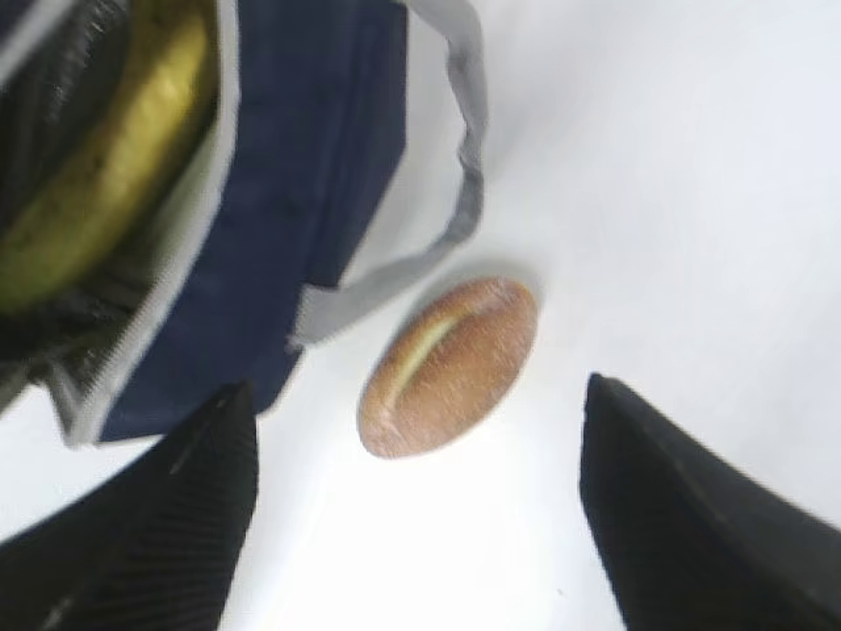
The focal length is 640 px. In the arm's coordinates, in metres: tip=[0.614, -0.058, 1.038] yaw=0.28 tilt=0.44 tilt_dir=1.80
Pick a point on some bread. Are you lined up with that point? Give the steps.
Bread: pixel (452, 355)
Where the gripper would land: (400, 350)
Gap right in the picture: about 0.024 m
Gap up in the picture: about -0.002 m
Picture right, in the arm's axes = (cos(yaw), sin(yaw)) = (cos(0.28), sin(0.28)) = (0.961, 0.276)
Picture up, in the arm's axes = (-sin(yaw), cos(yaw)) = (-0.276, 0.961)
Move = gap right * picture right + gap up * picture up = 0.024 * (0.961, 0.276) + (-0.002) * (-0.276, 0.961) = (0.024, 0.005) m
New position = tip + move = (0.614, -0.058) + (0.024, 0.005) = (0.638, -0.053) m
Length of the move = sqrt(0.024^2 + 0.005^2) = 0.025 m
Lined up (within 0.02 m)? 0.025 >= 0.02, so no
